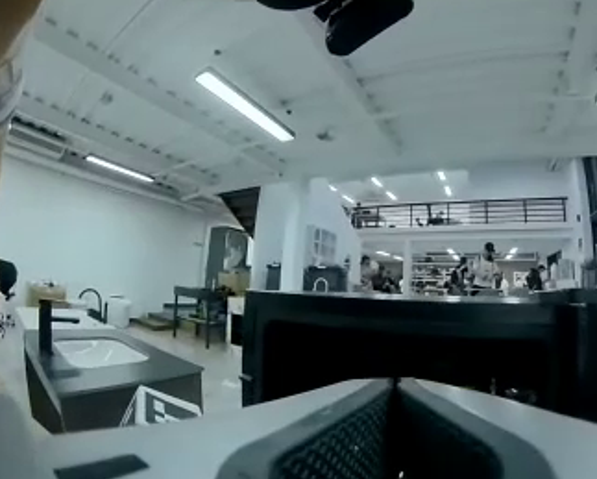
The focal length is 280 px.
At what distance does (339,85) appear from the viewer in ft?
7.749

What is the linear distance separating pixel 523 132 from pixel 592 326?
12.155ft

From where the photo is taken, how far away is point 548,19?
3.740 ft

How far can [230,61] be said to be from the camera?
2498mm

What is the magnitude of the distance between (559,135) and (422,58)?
6.761 feet

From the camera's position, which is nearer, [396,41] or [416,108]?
[396,41]

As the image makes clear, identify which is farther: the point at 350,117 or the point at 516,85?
the point at 350,117

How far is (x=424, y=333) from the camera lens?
0.815 ft

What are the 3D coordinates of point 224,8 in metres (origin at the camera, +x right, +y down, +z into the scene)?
(-0.682, -1.705, 1.870)

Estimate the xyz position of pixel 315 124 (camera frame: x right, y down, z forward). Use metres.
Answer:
(0.153, -1.424, 3.420)

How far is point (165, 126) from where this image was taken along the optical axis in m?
3.896

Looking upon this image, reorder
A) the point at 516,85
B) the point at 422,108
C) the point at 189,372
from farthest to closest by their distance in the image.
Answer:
the point at 422,108 → the point at 516,85 → the point at 189,372

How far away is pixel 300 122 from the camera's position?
11.239ft

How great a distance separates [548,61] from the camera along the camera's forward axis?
1.474m

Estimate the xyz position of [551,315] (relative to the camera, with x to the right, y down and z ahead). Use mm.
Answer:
(220, 72, 176)

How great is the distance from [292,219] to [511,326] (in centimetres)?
407.0

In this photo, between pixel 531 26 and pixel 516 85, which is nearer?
pixel 531 26

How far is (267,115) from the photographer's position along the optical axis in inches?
110.46

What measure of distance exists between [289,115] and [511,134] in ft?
9.063

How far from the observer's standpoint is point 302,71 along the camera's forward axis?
2.486 m

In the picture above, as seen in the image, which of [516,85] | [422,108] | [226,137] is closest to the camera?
[516,85]

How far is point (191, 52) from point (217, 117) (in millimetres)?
1154

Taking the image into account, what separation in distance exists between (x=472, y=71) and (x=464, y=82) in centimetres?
17.0
